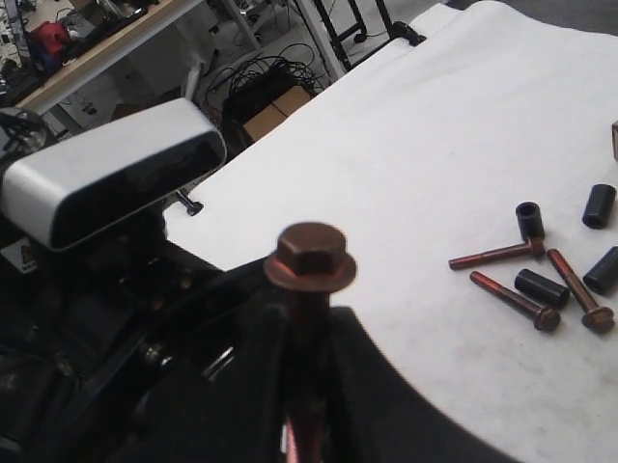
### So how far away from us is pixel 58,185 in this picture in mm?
141 mm

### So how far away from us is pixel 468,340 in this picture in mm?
361 mm

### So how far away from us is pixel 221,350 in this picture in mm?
184 mm

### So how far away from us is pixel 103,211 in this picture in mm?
157 mm

